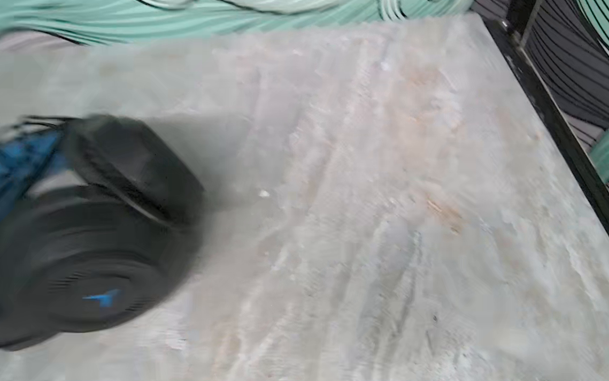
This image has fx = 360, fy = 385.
Depth to pixel column 495, row 132, please. [centimetres] Digits only.
Answer:
36.9
What's the depth to pixel column 534, row 100? [centimetres] Digits only.
Answer:
39.6
How far does pixel column 97, row 343 lie from the point of view of this shot? [centimetres] Digits only.
Answer:
31.2
distance camera pixel column 105, row 123
[centimetres] Digits only.
Answer:
30.1
